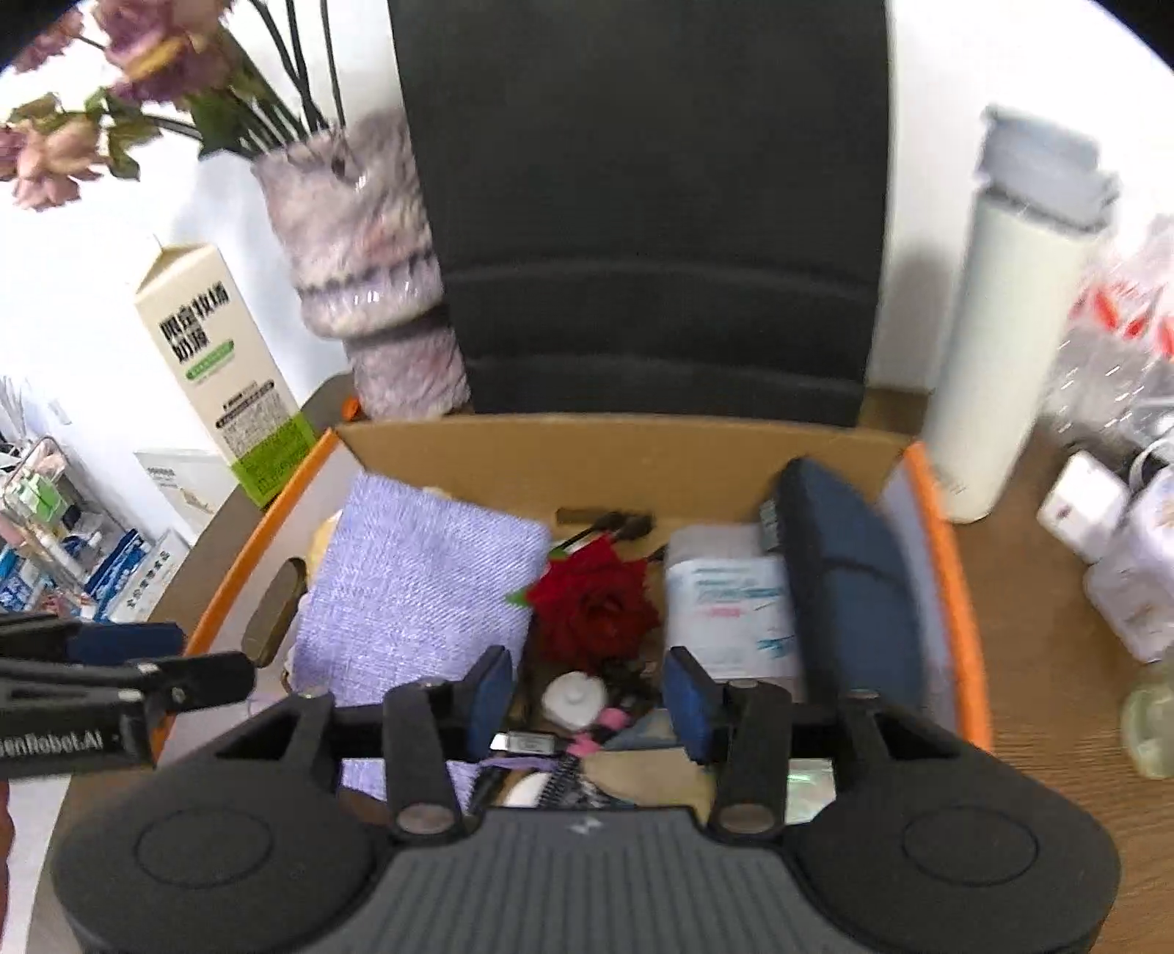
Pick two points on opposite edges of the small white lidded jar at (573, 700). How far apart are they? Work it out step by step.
True span ≈ 2.7 cm
Edges: (558, 726), (589, 675)
Apparent span = √((589 - 558)² + (726 - 675)²) = 60 px
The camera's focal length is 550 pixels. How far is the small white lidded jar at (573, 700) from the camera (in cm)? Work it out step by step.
Depth = focal length × true span / apparent span = 550 × 2.7 / 60 = 24.8 cm
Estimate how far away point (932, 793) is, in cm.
5.3
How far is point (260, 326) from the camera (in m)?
0.50
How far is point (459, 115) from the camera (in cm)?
21.8
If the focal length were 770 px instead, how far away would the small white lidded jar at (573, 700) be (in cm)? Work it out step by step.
Depth = focal length × true span / apparent span = 770 × 2.7 / 60 = 34.6 cm
